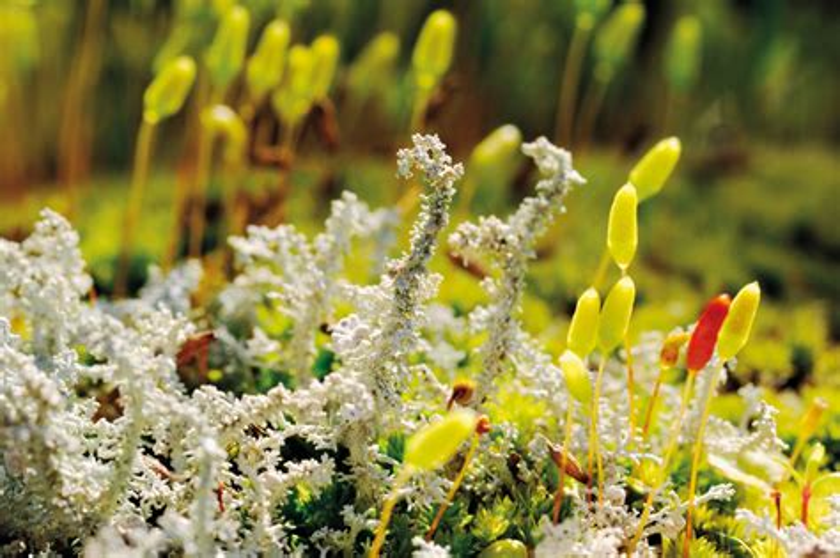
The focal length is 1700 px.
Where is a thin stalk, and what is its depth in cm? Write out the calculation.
Pixel: (133, 202)
Edge pixels: (117, 294), (147, 121)
Apparent size = sqrt((147 - 117)^2 + (294 - 121)^2) = 176 px
Actual size: about 1.0 cm
Distance from the camera = focal length * actual size / apparent size = 1700 * 1.0 / 176 = 9.7 cm
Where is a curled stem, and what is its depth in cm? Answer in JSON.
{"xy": [454, 488], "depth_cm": 6.7}
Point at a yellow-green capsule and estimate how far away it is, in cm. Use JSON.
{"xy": [622, 227], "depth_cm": 6.8}
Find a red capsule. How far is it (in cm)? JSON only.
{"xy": [706, 333], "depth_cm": 6.6}
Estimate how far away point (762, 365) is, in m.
0.111
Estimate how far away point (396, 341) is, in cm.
6.9
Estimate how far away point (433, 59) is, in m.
0.098
